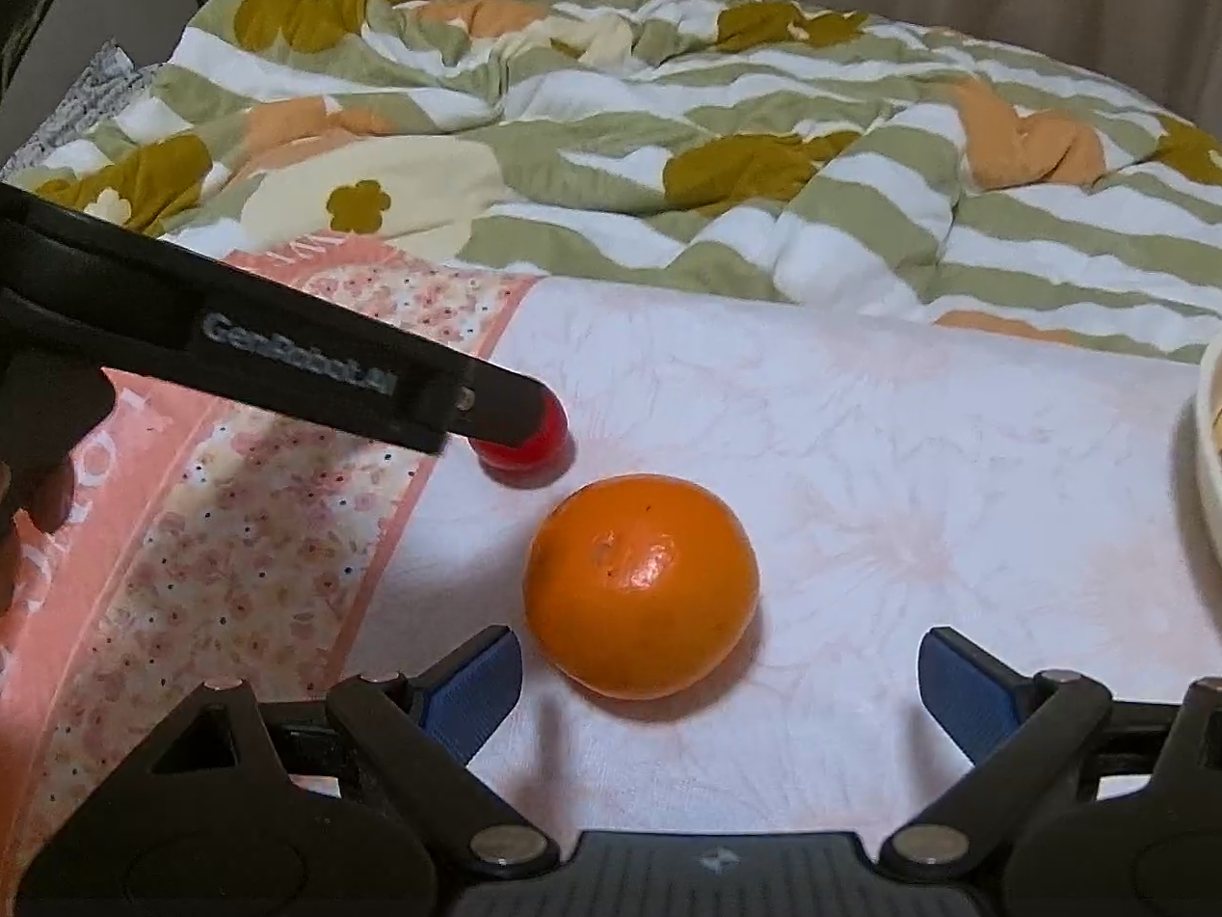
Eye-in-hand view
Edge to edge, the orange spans 58 millimeters.
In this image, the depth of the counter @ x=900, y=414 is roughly 246 millimeters.
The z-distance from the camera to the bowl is 192 millimeters.
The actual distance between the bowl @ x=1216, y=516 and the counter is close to 117 millimeters.
